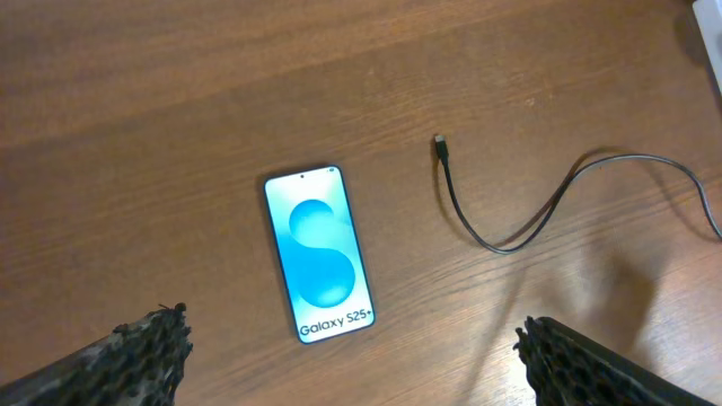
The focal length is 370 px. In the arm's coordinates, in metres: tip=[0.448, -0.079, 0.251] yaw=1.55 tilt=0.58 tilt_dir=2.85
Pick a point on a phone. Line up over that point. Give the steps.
Phone: pixel (309, 209)
Where the gripper would land: (313, 266)
Error right in the image ≈ -0.005 m
Error up in the image ≈ 0.054 m
Image right, in the arm's axes = (cos(yaw), sin(yaw)) = (cos(1.55), sin(1.55)) = (0.021, 1.000)
Image up, in the arm's axes = (-sin(yaw), cos(yaw)) = (-1.000, 0.021)
Move = error right * image right + error up * image up = -0.005 * (0.021, 1.000) + 0.054 * (-1.000, 0.021) = (-0.054, -0.004) m
Goal = tip + move = (0.448, -0.079) + (-0.054, -0.004) = (0.394, -0.083) m
Distance to move = sqrt((-0.054)^2 + (-0.004)^2) = 0.054 m
Lined up already (within 0.02 m)? 0.054 >= 0.02, so no
